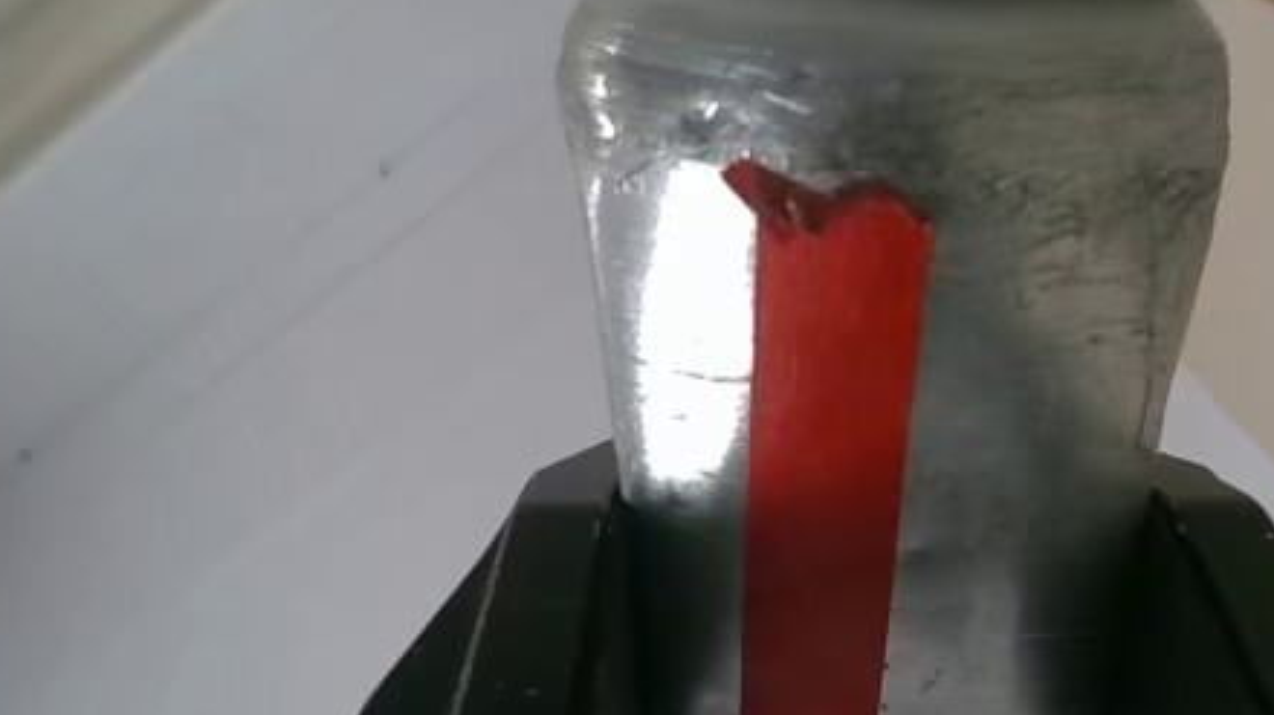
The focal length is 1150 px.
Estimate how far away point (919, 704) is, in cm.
7.7
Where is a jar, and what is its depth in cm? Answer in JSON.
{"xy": [896, 68], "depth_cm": 5.9}
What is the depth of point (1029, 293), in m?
0.07
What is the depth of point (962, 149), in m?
0.06
